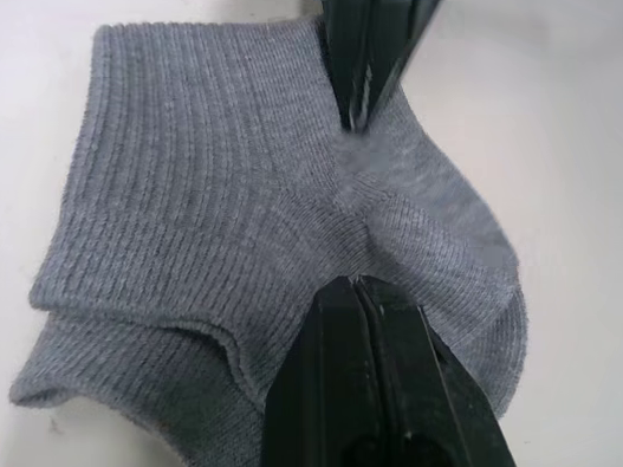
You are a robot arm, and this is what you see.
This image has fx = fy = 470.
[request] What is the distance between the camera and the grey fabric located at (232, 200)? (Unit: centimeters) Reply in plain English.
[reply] The grey fabric located at (232, 200) lies at roughly 9.8 cm from the camera.
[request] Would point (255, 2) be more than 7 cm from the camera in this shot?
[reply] Yes
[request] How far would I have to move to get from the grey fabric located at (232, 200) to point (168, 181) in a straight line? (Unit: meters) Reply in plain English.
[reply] The real-world distance between the grey fabric located at (232, 200) and point (168, 181) is approximately 0.014 m.
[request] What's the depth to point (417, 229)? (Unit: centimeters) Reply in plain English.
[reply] From the viewpoint of this photo, point (417, 229) is 10.1 cm away.
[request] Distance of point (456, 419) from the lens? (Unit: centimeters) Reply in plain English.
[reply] In camera coordinates, point (456, 419) has a depth of 5.9 cm.
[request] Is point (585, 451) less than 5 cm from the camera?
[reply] No
